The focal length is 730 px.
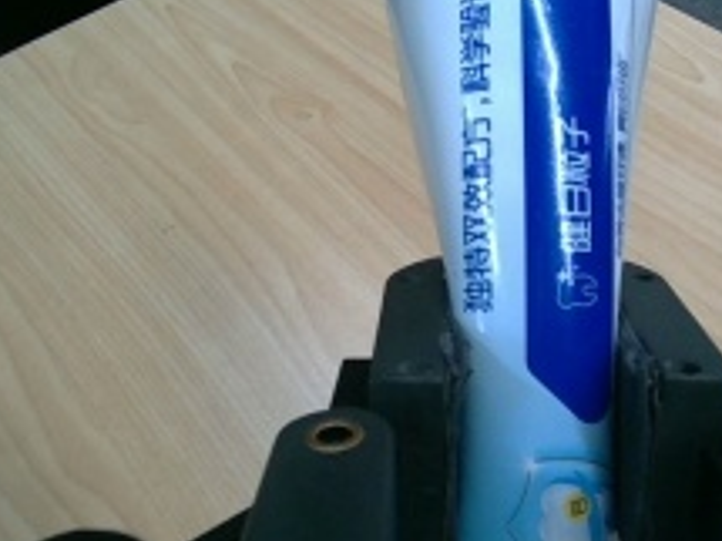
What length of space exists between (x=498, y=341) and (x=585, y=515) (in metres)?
0.022

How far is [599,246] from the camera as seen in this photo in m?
0.079

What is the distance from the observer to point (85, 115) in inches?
15.76

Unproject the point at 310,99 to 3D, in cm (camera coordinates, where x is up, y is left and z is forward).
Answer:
(8.9, 2.5, 38.5)

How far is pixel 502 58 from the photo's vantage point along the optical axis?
78 millimetres

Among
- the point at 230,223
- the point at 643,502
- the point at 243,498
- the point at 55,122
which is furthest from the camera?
the point at 55,122

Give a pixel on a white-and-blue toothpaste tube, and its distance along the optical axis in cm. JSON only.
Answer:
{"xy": [532, 176], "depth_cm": 7.9}

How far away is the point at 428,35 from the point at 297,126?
0.988 ft

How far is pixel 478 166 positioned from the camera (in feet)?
0.262

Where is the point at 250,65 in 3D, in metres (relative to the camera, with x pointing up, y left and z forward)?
(0.111, 0.058, 0.407)

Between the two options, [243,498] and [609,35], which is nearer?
[609,35]

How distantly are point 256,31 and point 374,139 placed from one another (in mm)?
115

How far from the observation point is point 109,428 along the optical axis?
289mm

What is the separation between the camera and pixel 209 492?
0.268 metres

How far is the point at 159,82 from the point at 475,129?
14.19 inches

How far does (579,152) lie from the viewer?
3.06 inches

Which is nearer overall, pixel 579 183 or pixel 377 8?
pixel 579 183

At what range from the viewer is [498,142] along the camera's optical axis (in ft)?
0.259
